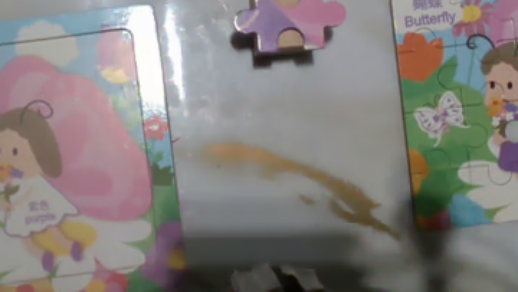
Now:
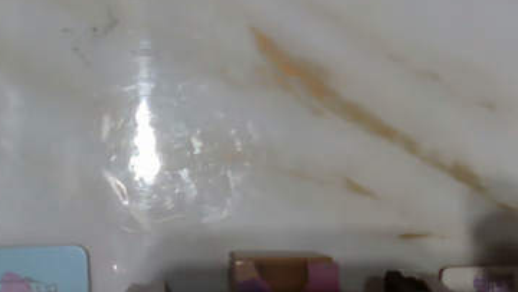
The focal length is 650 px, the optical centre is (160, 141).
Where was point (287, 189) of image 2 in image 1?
out of view
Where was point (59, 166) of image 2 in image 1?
out of view
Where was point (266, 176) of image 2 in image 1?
out of view
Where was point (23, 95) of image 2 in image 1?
out of view
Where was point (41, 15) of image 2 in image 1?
out of view
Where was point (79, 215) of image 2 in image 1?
out of view
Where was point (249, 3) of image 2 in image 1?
out of view
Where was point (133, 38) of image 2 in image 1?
out of view
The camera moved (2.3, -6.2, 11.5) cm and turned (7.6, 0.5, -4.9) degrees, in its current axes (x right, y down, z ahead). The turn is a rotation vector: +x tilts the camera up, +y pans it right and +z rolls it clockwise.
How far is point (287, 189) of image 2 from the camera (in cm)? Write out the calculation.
Match in image 1: out of view, so can't triangulate
Depth ≈ 22.8 cm
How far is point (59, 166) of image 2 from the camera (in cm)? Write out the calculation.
Match in image 1: out of view, so can't triangulate
Depth ≈ 23.0 cm
